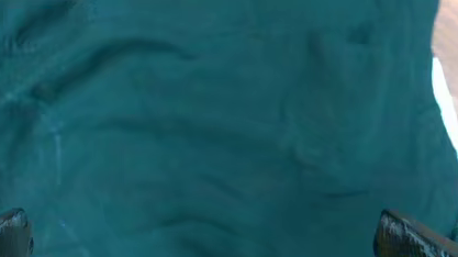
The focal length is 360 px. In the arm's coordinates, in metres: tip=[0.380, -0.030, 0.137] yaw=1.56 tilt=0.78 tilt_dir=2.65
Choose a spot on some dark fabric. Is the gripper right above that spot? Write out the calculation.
Dark fabric: pixel (201, 123)
Spot straight below the gripper: (107, 200)
Offset right in the image ≈ 0.066 m
Offset up in the image ≈ 0.055 m
Image right, in the arm's axes = (cos(yaw), sin(yaw)) = (cos(1.56), sin(1.56)) = (0.011, 1.000)
Image up, in the arm's axes = (-sin(yaw), cos(yaw)) = (-1.000, 0.011)
Move = offset right · image right + offset up · image up = 0.066 · (0.011, 1.000) + 0.055 · (-1.000, 0.011) = (-0.054, 0.067) m
Target = tip + move = (0.380, -0.030) + (-0.054, 0.067) = (0.326, 0.037) m
Distance to move = √((-0.054)² + 0.067²) = 0.086 m
Lined up (within 0.02 m)? 0.086 ≥ 0.02, so no
